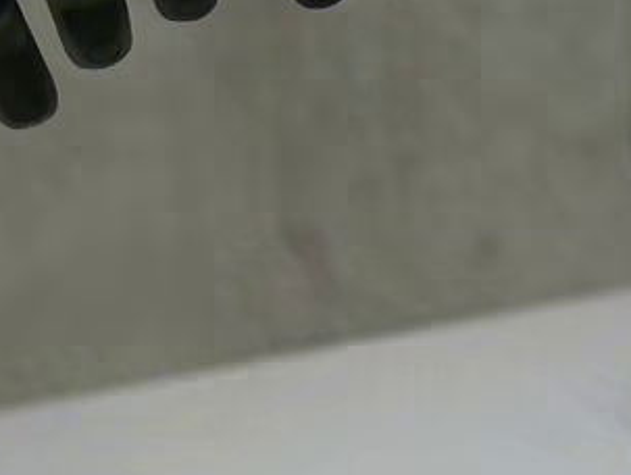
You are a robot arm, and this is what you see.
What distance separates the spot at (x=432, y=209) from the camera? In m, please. 0.779m
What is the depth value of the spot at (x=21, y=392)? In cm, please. 70.5cm
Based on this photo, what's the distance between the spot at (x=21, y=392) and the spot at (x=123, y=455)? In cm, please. 15.6cm
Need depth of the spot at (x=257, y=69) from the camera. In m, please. 0.708m
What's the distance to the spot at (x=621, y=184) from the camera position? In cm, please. 83.3cm
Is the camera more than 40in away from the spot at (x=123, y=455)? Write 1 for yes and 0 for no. 0
